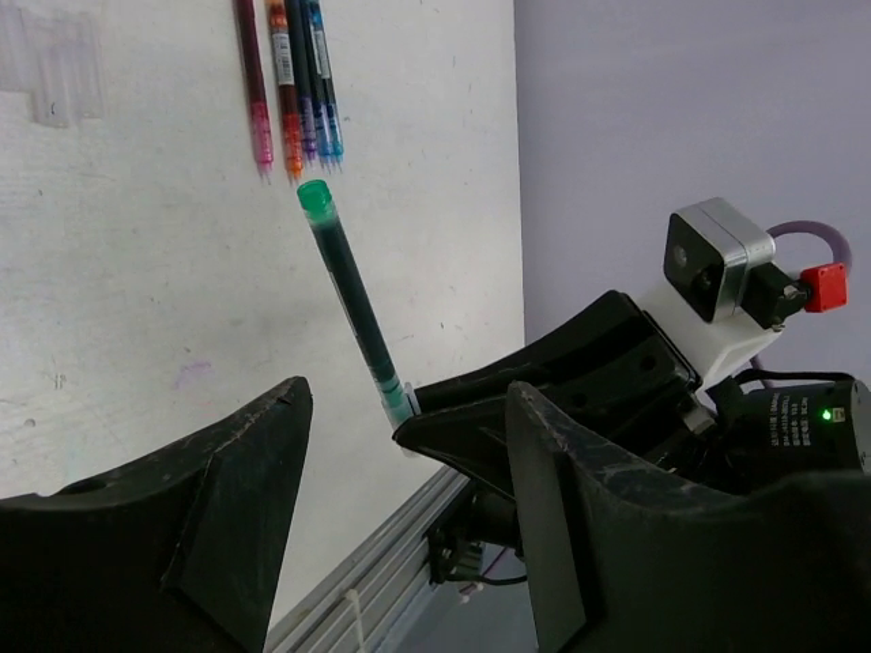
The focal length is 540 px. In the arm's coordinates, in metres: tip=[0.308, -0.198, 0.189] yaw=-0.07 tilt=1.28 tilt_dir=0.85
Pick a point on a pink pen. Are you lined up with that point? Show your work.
Pink pen: at (261, 135)
Going straight down, the gripper lands at: (50, 367)
Offset right in the image ~ 0.114 m
Offset up in the image ~ 0.132 m
Image right, in the arm's axes = (cos(yaw), sin(yaw)) = (cos(-0.07), sin(-0.07)) = (0.998, -0.070)
Image up, in the arm's axes = (-sin(yaw), cos(yaw)) = (0.070, 0.998)
Move = offset right * image right + offset up * image up = 0.114 * (0.998, -0.070) + 0.132 * (0.070, 0.998) = (0.123, 0.124) m
Goal = tip + move = (0.308, -0.198) + (0.123, 0.124) = (0.431, -0.074) m
Distance to move = sqrt(0.123**2 + 0.124**2) = 0.175 m
Lined up (within 0.02 m)? 0.175 >= 0.02, so no
